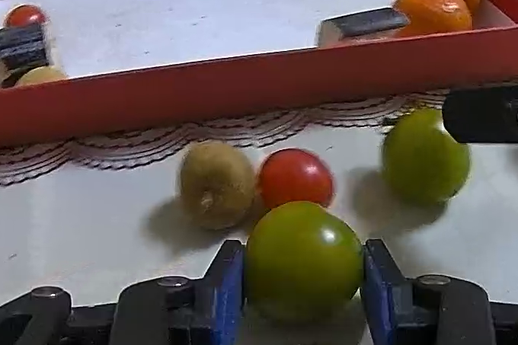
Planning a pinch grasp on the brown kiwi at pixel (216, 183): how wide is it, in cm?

2.6 cm

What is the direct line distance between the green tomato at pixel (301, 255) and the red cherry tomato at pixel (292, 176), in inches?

2.2 in

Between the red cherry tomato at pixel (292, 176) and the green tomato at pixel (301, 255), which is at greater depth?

The red cherry tomato

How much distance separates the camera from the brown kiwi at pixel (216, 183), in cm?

18.5 cm

